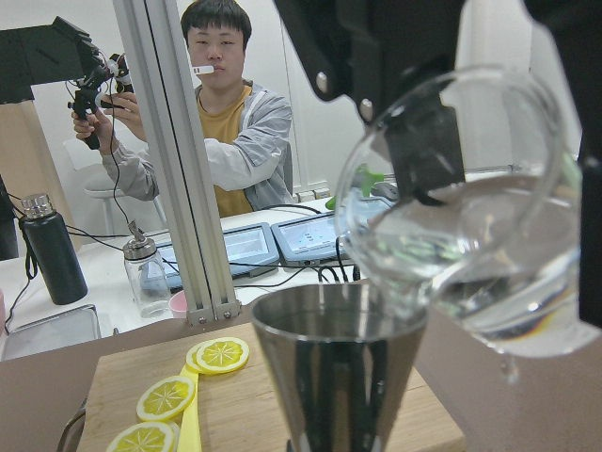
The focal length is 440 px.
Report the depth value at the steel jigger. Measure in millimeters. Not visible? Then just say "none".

101

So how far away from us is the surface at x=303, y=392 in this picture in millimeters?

106

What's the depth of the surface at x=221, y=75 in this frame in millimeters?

1261

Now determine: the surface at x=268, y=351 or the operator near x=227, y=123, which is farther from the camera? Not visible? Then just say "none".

operator near x=227, y=123

